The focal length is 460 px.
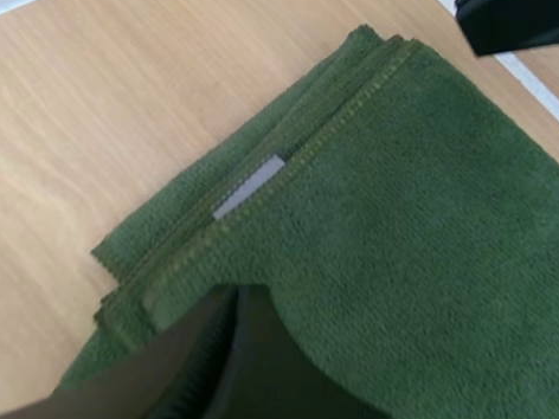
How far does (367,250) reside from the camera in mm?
161

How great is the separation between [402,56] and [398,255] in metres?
0.086

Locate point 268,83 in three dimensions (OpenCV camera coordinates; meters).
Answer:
(-0.005, -0.058, 0.207)

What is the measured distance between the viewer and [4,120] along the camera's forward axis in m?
0.175

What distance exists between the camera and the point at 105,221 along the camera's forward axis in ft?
0.565

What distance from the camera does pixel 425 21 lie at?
0.242m

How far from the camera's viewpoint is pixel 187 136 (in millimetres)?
190

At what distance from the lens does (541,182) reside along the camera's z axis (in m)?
0.185

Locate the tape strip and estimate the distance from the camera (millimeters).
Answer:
(552, 104), 243 millimeters

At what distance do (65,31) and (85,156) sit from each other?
0.059m

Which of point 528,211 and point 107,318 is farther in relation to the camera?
point 528,211

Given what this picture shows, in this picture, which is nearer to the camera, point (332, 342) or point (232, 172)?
point (332, 342)

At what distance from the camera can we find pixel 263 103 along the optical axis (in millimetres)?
204

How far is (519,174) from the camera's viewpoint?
0.605 ft

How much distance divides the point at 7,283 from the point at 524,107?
24.9cm

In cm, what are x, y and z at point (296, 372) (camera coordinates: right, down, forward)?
(0.3, 2.6, 7.5)

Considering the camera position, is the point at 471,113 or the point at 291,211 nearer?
the point at 291,211
